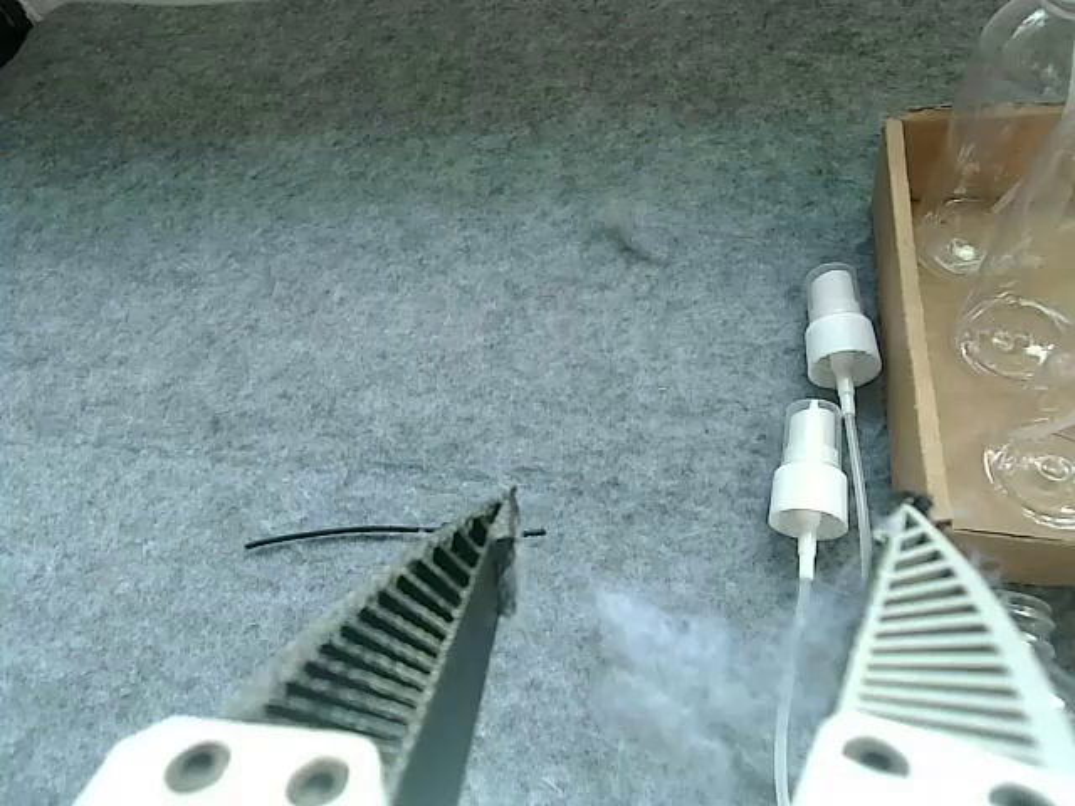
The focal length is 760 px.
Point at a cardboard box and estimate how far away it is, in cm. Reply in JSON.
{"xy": [919, 370], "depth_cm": 21.7}
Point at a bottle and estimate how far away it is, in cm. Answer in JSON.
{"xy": [1020, 66], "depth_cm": 20.8}
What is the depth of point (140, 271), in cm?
35.9
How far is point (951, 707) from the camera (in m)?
0.082
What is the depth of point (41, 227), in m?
0.387
